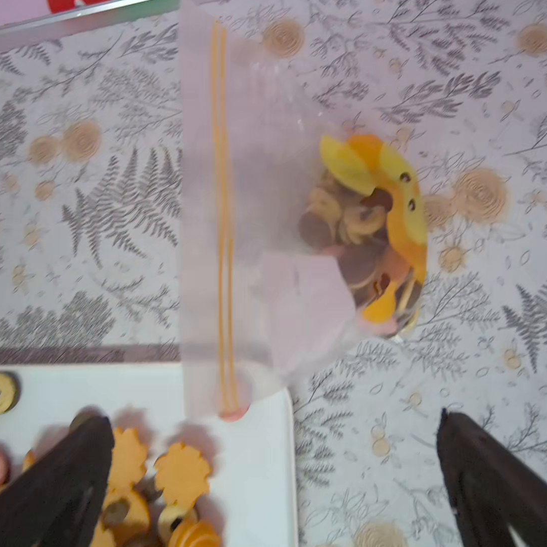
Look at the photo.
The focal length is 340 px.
- How far forward along the gripper's pointing direction does the white tray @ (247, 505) sit relative to the gripper's fingertips, in centimeters? Tell me briefly.
- Roughly 8.6 cm ahead of the tips.
- To center the gripper on the white tray, go left or right? Tell me briefly.
- Left!
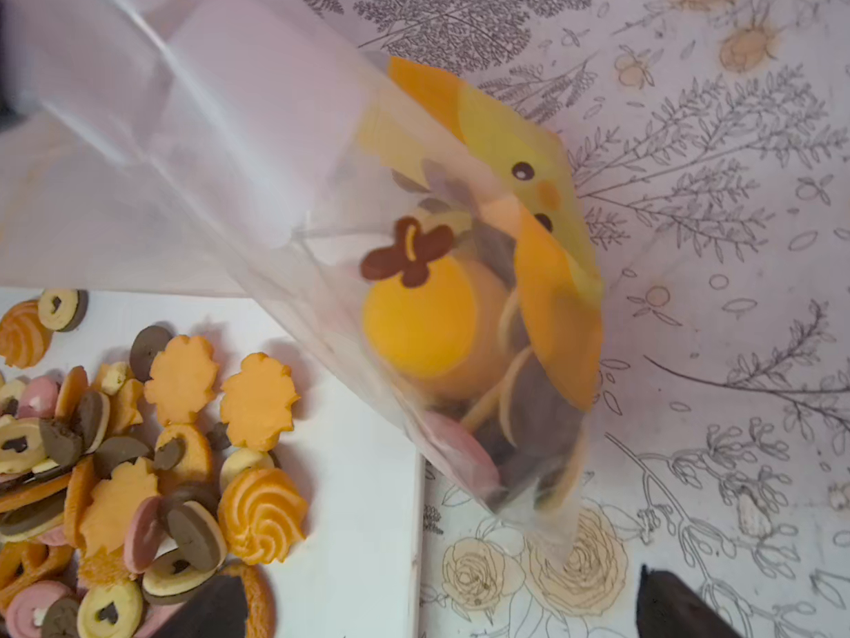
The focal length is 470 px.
- How far forward along the gripper's pointing direction does the white tray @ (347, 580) sit relative to the gripper's fingertips, in centimeters? Tell me briefly.
- Roughly 7.8 cm ahead of the tips.
- To center the gripper on the white tray, go left or right? Tell me briefly.
- Left!
